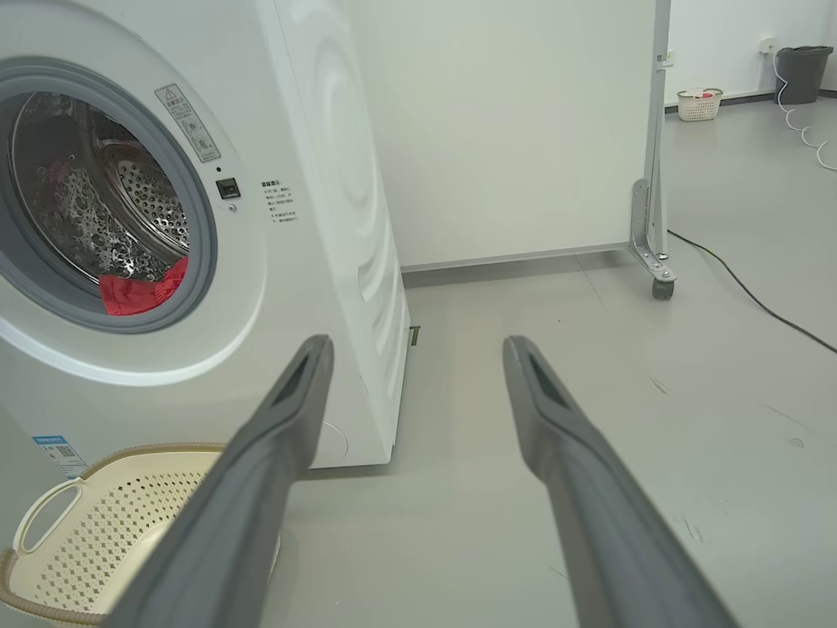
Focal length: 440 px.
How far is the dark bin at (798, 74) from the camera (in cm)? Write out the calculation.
Real span ≈ 21.5 cm
Edge pixels: (778, 73), (822, 77)
Apparent span = √((822 − 778)² + (77 − 73)²) = 44 px
Distance = focal length × real span ÷ apparent span = 440 × 21.5 ÷ 44 = 215.0 cm
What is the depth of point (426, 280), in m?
1.223
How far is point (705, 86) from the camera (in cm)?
245.7
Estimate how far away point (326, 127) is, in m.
0.517
